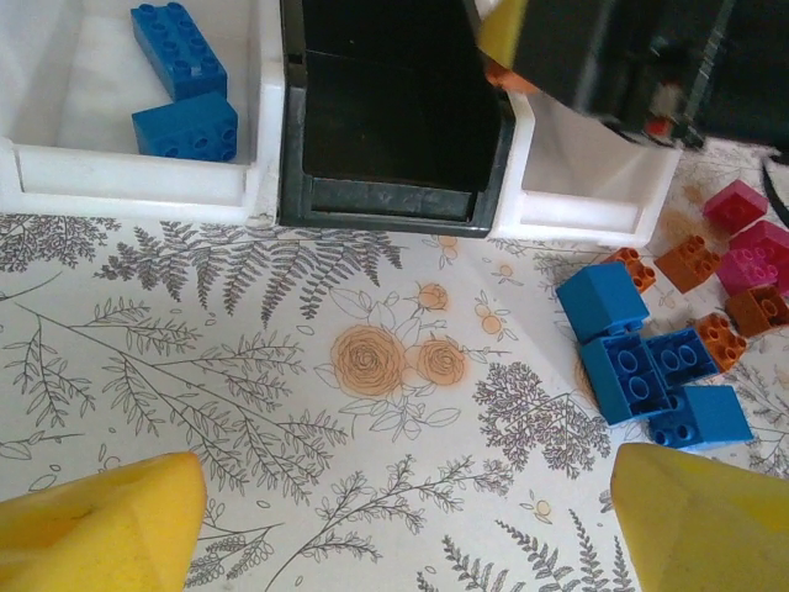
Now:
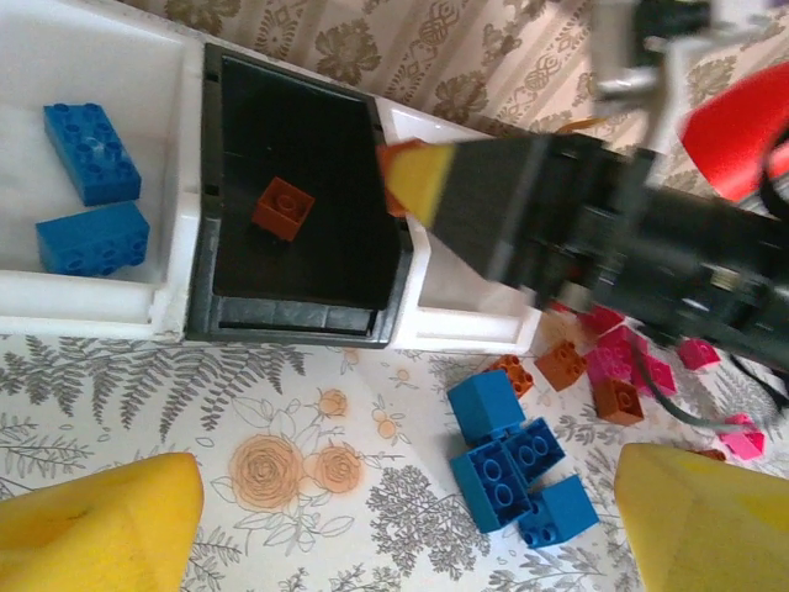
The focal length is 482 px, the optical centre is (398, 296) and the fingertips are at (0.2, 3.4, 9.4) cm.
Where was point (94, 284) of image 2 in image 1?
[187, 164]
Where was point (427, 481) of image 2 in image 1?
[537, 379]
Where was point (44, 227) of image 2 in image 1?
[140, 117]
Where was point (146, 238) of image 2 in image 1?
[235, 127]
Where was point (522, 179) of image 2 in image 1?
out of view
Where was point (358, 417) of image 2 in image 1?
[460, 311]
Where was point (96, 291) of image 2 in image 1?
[189, 172]
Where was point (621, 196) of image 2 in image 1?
out of view
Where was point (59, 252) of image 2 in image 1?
[155, 140]
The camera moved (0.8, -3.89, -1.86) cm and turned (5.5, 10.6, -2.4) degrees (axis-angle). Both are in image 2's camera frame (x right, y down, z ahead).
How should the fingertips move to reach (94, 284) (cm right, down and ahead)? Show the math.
Match in image 1: (187, 164)
Lens distortion: small
Without the rotation = (187, 164) rotated by (-5.5, -10.6, 2.4) degrees = (82, 190)
Shift in y = 190 - 284 = -94 px
Pixels from centre = 190 - 296 = -106 px
Depth = (focal length * move down - pixels from centre * move ahead) / shift = (482 * (-3.89) - (-106) * (-1.86)) / (-94) = (-1874.98 - 197.16) / (-94) = -2072.14 / (-94) = 22.0 cm
Right of the camera ~ -14.1 cm
Down from the camera ~ -0.6 cm
Offset = (right, down, depth) - fingertips = (-14.1, -0.6, 22.0) - (0.2, 3.4, 9.4) = (-14.3, -4.0, 12.6) cm
Is that point where the fingertips would close? no
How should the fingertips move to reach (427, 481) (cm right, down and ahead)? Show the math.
Match in image 1: (537, 379)
Lens distortion: small
Without the rotation = (537, 379) rotated by (-5.5, -10.6, 2.4) degrees = (442, 428)
Shift in y = 428 - 481 = -53 px
Pixels from centre = 428 - 296 = 132 px
Depth = (focal length * move down - pixels from centre * move ahead) / shift = (482 * (-3.89) - 132 * (-1.86)) / (-53) = (-1874.98 - (-245.52)) / (-53) = -1629.46 / (-53) = 30.7 cm
Right of the camera = (x - centre x) * depth / focal length = (427 - 398) * 30.7 / 482 = 1.8 cm
Down from the camera = (y - centre y) * depth / focal length = (481 - 296) * 30.7 / 482 = 11.8 cm
Offset = (right, down, depth) - fingertips = (1.8, 11.8, 30.7) - (0.2, 3.4, 9.4) = (1.6, 8.4, 21.3) cm
Is that point where the fingertips would close? no
